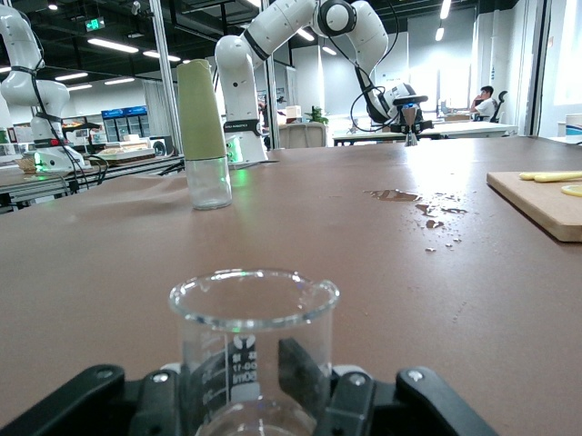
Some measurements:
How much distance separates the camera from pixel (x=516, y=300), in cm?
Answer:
23.8 centimeters
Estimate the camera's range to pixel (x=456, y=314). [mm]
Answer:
228 millimeters
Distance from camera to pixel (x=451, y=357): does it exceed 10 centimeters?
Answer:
yes
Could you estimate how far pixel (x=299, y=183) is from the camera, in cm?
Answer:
76.2 centimeters
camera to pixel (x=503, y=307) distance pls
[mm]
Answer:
232 millimeters
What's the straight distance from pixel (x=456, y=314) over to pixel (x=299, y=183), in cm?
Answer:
56.0 centimeters
